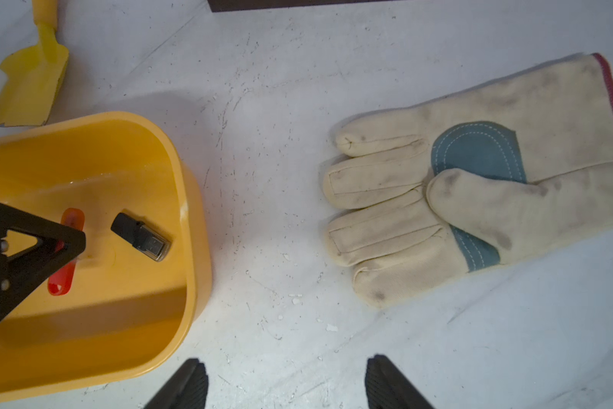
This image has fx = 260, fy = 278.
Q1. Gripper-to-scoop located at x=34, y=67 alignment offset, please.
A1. Shift 0.25 m left and 0.10 m up.

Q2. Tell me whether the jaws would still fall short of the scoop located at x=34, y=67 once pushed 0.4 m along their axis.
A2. Nope.

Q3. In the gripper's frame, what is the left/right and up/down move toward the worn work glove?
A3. Correction is 0.17 m right and 0.03 m up.

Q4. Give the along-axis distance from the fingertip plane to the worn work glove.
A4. Estimated 0.14 m.

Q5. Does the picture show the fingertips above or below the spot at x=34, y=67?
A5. The fingertips appear below the spot at x=34, y=67 in the picture.

